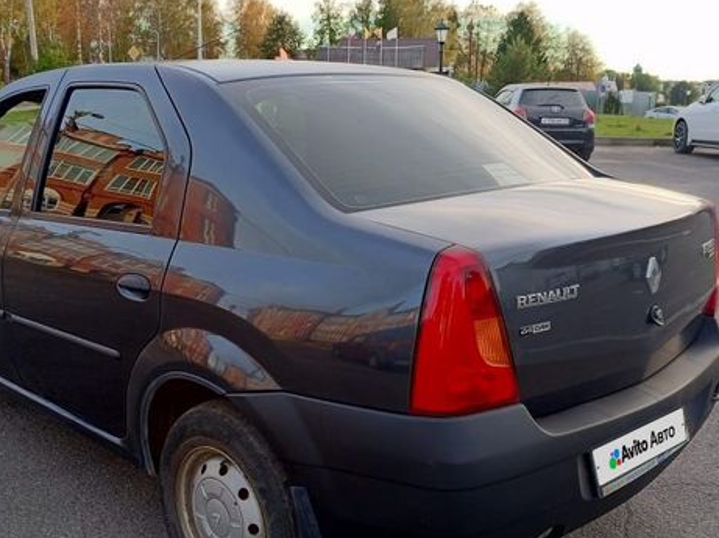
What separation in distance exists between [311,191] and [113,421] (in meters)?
1.21

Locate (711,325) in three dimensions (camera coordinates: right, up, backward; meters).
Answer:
(1.24, -0.20, -3.16)

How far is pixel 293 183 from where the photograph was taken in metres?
2.51

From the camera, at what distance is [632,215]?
2720 millimetres

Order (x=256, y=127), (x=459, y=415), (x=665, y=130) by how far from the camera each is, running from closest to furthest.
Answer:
(x=459, y=415), (x=256, y=127), (x=665, y=130)

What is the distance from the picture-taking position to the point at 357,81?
10.9 feet

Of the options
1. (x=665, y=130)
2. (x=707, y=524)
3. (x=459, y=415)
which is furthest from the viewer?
(x=665, y=130)

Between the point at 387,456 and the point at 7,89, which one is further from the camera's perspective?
the point at 7,89

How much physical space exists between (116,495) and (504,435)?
1.89m

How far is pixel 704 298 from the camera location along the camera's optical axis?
3.08 metres

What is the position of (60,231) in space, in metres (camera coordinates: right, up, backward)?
(-1.12, 0.14, -3.16)

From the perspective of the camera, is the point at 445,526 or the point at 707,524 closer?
the point at 445,526

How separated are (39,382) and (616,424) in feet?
7.22

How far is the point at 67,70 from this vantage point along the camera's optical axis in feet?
11.4

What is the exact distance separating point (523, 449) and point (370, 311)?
524mm

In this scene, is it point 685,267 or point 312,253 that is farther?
point 685,267

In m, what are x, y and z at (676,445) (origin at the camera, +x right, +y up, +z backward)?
(0.99, -0.55, -2.80)

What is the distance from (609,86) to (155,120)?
75512mm

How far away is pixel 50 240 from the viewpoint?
3.18 metres

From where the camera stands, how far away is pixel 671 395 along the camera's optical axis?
107 inches

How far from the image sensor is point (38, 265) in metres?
3.21

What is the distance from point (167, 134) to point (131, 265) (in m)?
0.46

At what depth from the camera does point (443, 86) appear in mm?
3695
